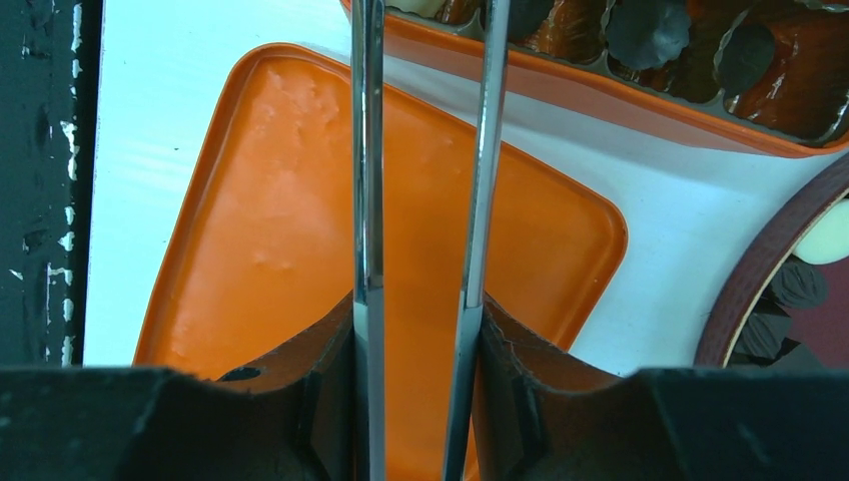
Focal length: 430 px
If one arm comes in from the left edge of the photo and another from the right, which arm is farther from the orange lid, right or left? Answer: Right.
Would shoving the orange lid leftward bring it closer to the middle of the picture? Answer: No.
